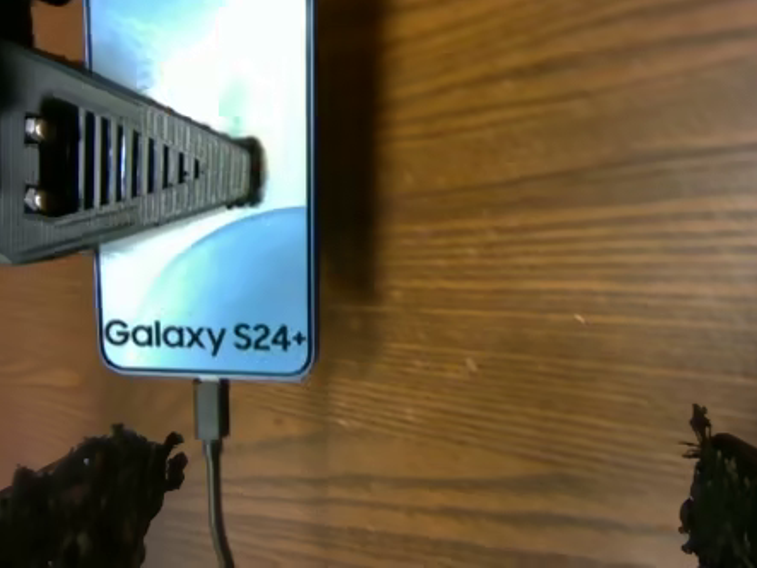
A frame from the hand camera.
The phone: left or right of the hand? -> left
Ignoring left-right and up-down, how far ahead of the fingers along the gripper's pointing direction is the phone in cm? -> roughly 11.8 cm
